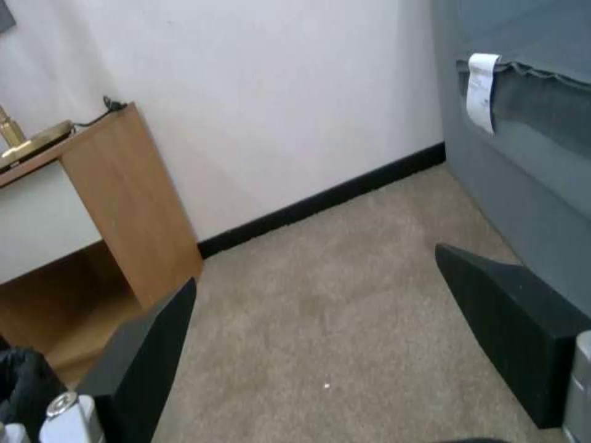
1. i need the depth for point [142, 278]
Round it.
0.72 m
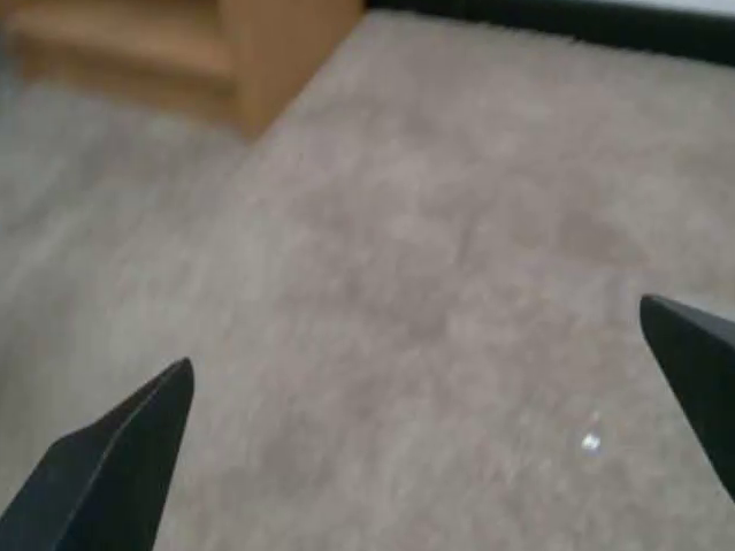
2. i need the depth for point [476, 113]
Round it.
0.64 m
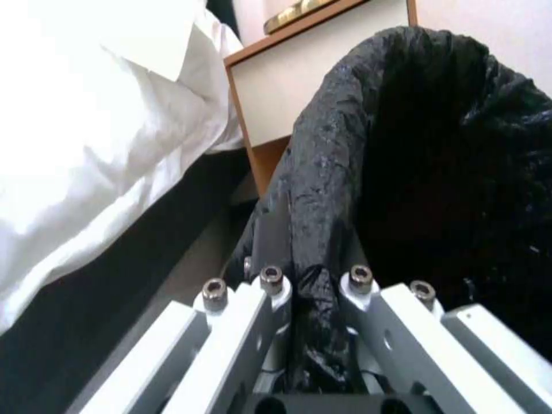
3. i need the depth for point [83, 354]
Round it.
0.37 m
